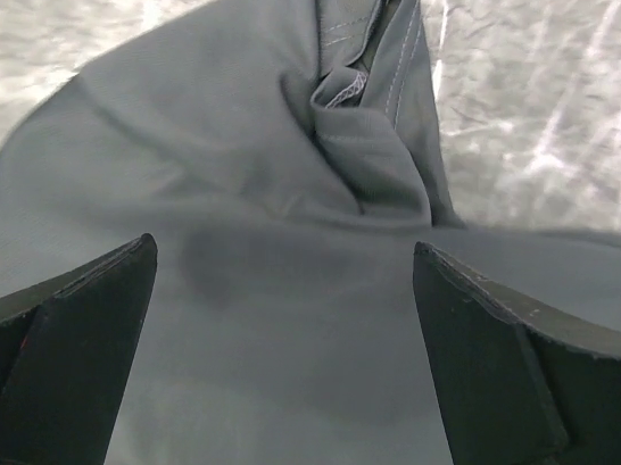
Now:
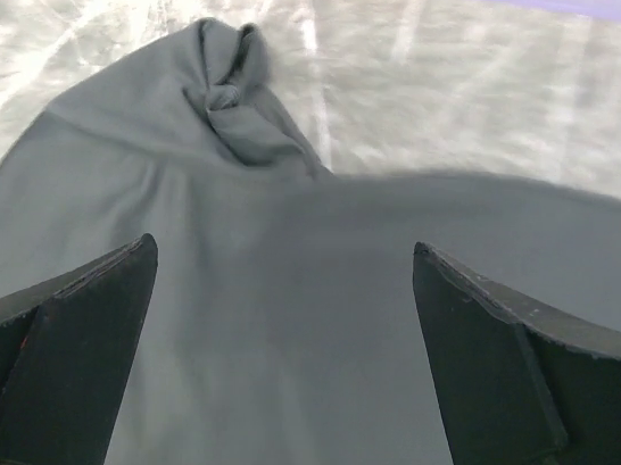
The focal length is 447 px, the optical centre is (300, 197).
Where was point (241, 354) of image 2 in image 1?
hidden
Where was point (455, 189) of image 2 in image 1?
out of view
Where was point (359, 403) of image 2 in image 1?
hidden
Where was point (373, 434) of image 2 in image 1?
hidden
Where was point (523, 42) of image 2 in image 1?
out of view
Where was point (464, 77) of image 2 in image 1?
out of view
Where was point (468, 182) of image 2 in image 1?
out of view
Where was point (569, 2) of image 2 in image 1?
out of view
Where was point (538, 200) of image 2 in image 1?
out of view
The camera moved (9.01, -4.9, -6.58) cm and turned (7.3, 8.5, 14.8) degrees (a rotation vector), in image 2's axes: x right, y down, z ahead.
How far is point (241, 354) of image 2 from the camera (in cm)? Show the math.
In image 1: hidden, so can't triangulate
Depth by eye ≈ 28.5 cm
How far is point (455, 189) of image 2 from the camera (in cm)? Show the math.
In image 1: out of view, so can't triangulate
Depth by eye ≈ 33.0 cm
